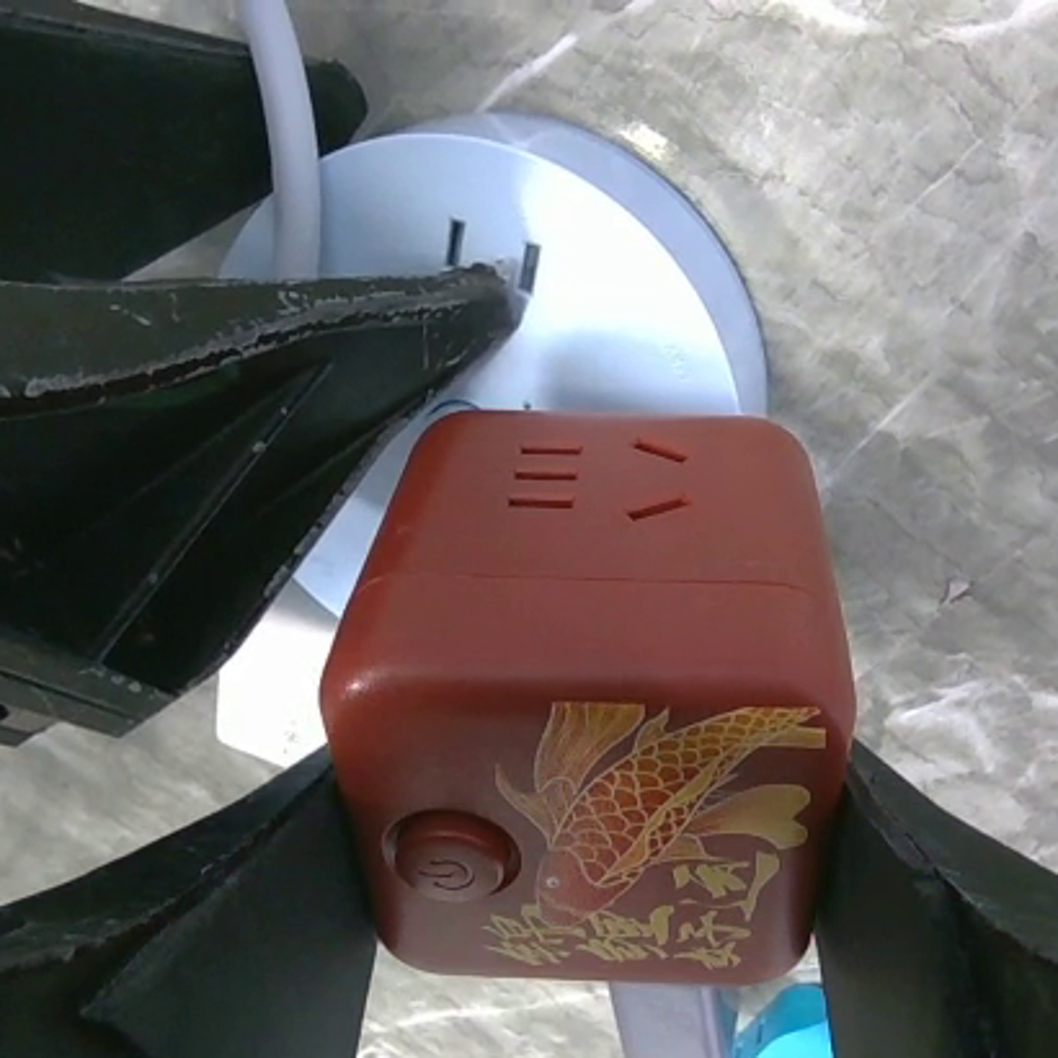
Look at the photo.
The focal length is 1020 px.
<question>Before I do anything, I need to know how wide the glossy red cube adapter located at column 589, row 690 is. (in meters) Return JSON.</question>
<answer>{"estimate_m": 0.054}</answer>
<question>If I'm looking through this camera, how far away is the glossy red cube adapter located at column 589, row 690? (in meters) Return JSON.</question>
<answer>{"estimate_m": 0.102}</answer>
